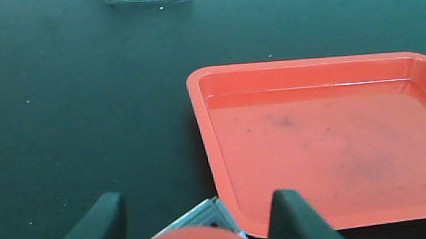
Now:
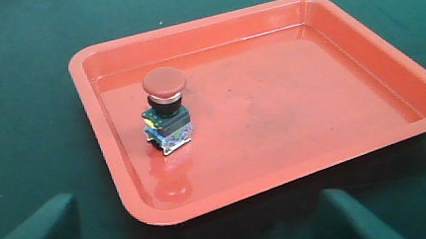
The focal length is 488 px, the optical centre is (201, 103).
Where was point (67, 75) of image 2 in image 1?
[183, 89]
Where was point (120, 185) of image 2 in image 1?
[222, 193]
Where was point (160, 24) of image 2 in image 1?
[270, 57]
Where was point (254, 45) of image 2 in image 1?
[356, 92]
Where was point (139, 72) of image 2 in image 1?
[246, 97]
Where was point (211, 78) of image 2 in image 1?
[312, 115]
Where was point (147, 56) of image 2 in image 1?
[255, 85]
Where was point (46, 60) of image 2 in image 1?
[164, 73]
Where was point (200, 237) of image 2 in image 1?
out of view
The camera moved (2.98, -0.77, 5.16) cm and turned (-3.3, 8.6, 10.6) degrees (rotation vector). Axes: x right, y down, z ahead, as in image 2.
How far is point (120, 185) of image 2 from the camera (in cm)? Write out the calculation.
Same point in image 1: (222, 193)
Lens distortion: small
Corrected for the turn = (222, 193) rotated by (3.3, -8.6, -10.6) degrees = (163, 166)
Parallax in x = 163 - 120 = 43 px
Pixels from centre = 163 - 201 = -38 px
Depth = (focal length * move right - pixels from centre * move ahead) / parallax = (488 * 2.98 - (-38) * 5.16) / 43 = (1454.24 - (-196.08)) / 43 = 1650.32 / 43 = 38.4 cm
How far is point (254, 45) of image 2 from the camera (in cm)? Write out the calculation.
Same point in image 1: (356, 92)
Lens distortion: small
Corrected for the turn = (356, 92) rotated by (3.3, -8.6, -10.6) degrees = (272, 44)
Parallax in x = 272 - 254 = 18 px
Pixels from centre = 272 - 201 = 71 px
Depth = (focal length * move right - pixels from centre * move ahead) / parallax = (488 * 2.98 - 71 * 5.16) / 18 = (1454.24 - 366.36) / 18 = 1087.88 / 18 = 60.4 cm
